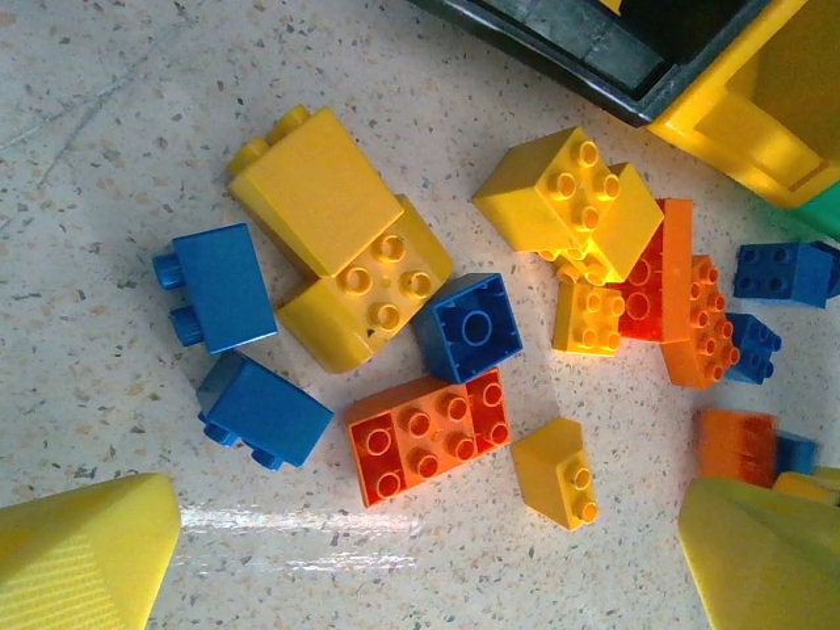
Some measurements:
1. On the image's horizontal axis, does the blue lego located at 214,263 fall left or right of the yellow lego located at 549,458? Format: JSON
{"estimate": "left"}
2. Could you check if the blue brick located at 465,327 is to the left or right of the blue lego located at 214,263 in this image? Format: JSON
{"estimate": "right"}
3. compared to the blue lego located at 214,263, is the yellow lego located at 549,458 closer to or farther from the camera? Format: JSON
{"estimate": "farther"}
